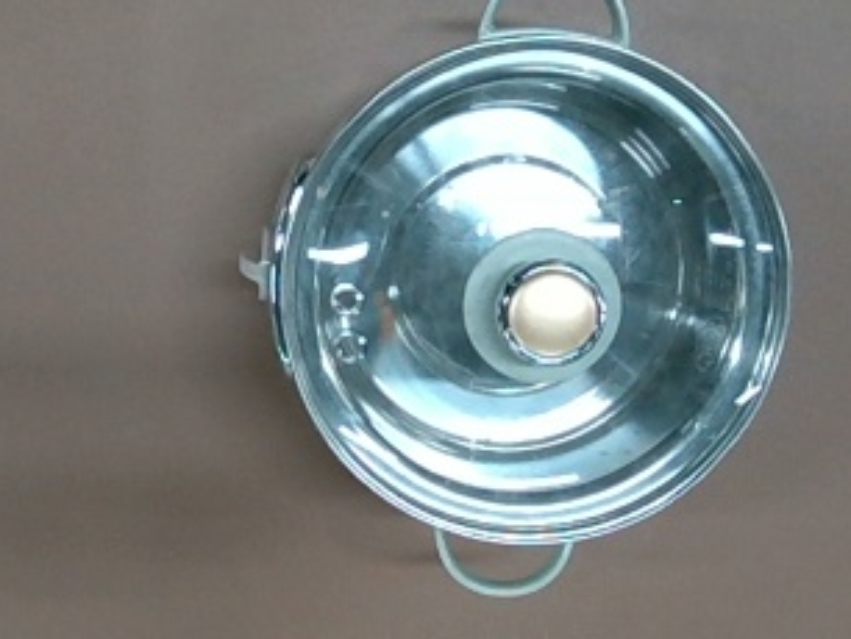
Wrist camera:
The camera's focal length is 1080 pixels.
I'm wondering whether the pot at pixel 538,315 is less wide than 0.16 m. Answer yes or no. no
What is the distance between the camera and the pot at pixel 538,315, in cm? 45.6 cm
